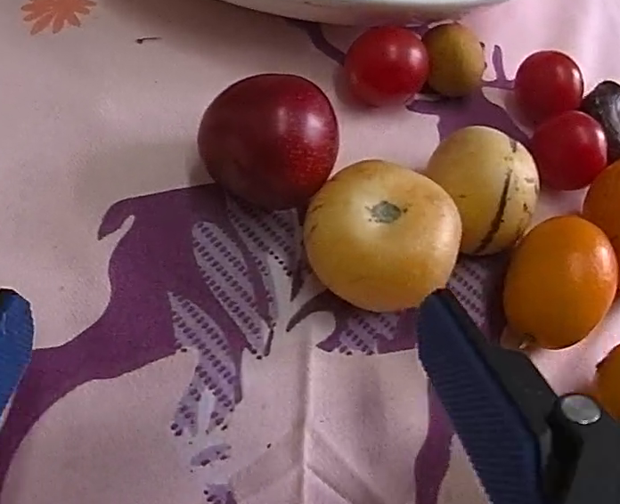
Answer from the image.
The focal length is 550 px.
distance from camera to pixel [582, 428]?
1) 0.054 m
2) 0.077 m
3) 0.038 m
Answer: 2
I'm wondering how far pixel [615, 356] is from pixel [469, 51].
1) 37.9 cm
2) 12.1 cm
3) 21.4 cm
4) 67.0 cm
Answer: 2
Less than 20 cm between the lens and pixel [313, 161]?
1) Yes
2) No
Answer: 1
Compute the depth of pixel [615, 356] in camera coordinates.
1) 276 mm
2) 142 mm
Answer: 2
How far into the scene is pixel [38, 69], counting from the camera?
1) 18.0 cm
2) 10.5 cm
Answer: 1
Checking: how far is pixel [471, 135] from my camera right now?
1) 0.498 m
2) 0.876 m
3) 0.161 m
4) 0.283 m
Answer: 3
